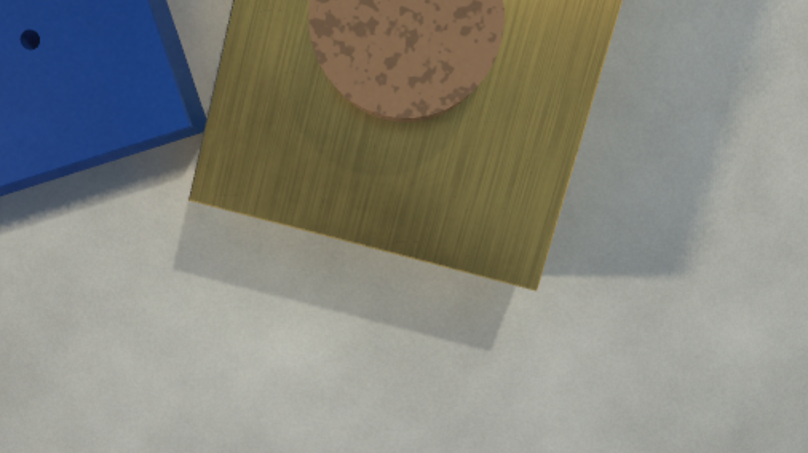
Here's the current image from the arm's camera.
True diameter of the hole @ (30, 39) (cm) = 0.6cm
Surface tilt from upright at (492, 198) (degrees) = 90°
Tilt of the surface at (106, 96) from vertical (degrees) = 90°
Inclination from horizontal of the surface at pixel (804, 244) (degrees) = 0°
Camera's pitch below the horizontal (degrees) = 84°
